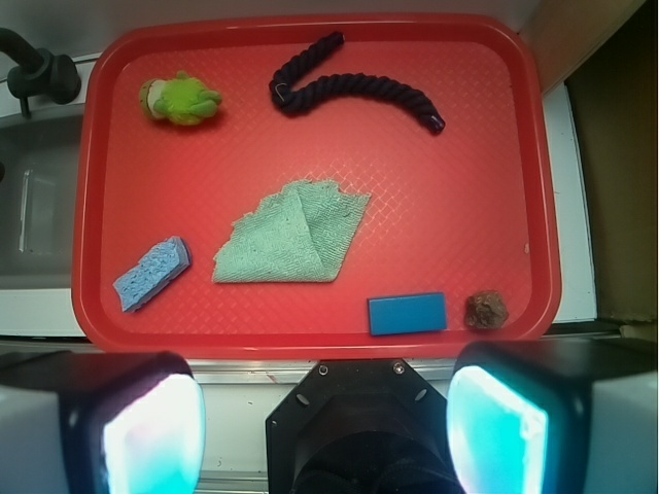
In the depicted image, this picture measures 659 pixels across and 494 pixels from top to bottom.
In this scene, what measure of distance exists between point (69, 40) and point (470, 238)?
0.438 meters

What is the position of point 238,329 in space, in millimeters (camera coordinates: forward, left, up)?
(292, 64, -67)

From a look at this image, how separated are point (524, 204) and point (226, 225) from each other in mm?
263

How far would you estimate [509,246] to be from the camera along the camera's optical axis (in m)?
0.286

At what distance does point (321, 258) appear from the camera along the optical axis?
280 mm

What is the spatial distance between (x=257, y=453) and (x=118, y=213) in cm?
24.8

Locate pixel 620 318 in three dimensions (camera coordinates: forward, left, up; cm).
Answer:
(26.1, -25.7, -5.6)

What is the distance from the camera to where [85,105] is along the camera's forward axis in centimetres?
31.1

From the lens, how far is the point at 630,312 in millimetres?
250

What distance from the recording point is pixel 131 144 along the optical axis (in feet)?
1.024

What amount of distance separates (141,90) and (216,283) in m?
0.184

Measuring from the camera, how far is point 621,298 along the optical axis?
260 millimetres

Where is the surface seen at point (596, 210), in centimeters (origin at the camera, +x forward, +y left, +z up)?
(28.1, -25.0, 3.7)

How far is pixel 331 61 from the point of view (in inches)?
12.07

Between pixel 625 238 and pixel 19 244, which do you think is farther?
pixel 19 244

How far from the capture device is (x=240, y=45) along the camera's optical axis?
1.031ft

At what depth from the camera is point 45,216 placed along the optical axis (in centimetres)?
32.3

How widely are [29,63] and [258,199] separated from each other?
0.839 ft

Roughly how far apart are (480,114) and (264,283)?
244mm
